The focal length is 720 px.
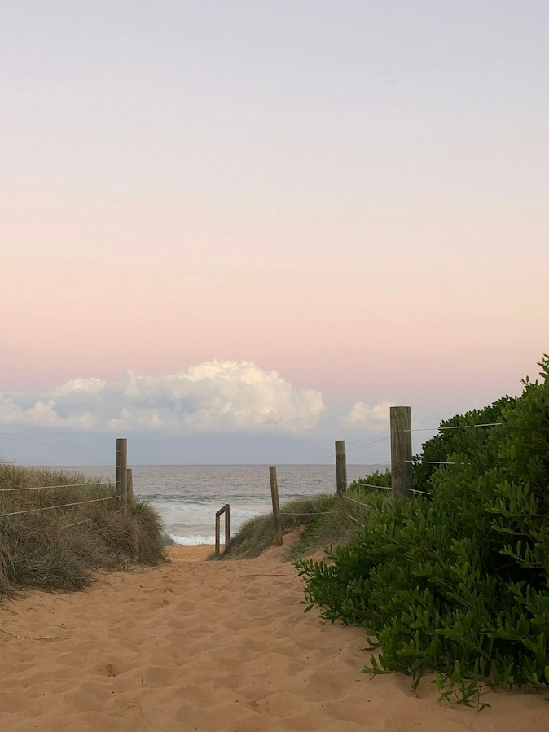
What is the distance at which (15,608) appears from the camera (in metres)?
6.59

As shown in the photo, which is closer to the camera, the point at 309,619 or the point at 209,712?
the point at 209,712

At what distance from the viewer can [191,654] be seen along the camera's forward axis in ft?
16.9

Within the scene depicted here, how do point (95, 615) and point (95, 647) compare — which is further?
point (95, 615)

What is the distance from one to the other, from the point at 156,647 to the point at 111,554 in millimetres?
4904

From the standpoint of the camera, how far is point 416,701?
12.5ft

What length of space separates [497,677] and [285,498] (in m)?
40.0

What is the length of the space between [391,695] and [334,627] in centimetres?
167

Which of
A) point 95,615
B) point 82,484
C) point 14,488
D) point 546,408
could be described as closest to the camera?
point 546,408

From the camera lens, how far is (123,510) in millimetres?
11246

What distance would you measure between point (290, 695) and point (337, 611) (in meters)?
1.60

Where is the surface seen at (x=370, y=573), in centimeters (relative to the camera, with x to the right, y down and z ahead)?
(70, 154, 529)

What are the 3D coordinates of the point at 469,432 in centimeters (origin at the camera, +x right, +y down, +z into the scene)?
(187, 66, 705)

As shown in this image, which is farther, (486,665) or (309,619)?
(309,619)

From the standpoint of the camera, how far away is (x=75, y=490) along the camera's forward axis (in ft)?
34.8

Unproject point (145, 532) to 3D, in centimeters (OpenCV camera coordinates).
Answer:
(-205, 265, 1117)

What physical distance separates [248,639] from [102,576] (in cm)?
388

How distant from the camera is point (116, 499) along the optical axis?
11.5 metres

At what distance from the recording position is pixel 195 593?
25.4ft

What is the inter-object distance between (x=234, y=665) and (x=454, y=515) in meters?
1.84

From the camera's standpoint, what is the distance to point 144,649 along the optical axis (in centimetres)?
524

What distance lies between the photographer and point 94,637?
5.64m

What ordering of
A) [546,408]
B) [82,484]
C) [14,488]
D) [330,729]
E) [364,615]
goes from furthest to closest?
[82,484]
[14,488]
[364,615]
[546,408]
[330,729]
